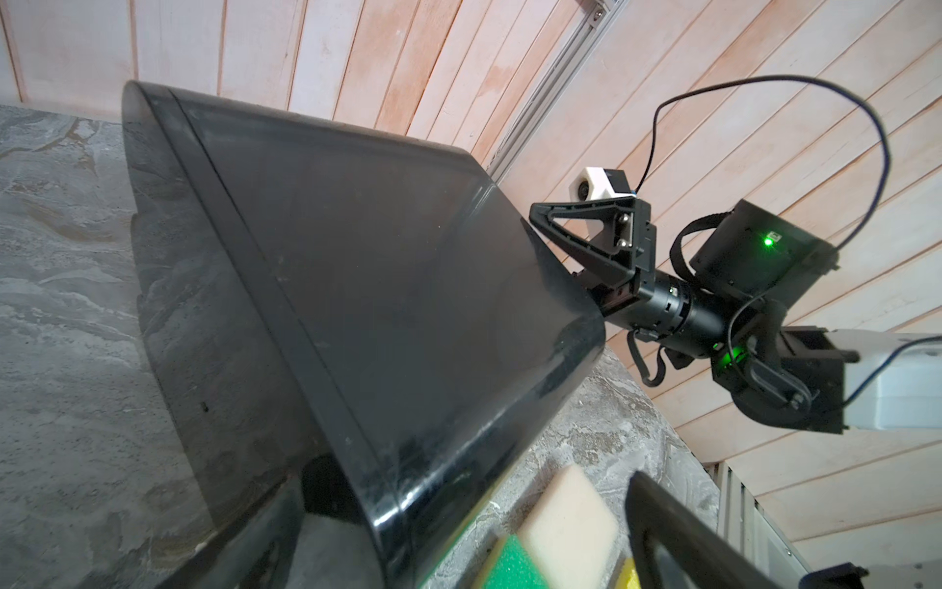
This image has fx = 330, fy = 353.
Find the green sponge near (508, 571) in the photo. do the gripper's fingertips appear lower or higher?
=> higher
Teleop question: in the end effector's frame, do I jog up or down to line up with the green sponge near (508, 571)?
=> down
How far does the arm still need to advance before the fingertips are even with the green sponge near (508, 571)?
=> ~7.6 centimeters
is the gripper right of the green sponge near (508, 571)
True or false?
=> false
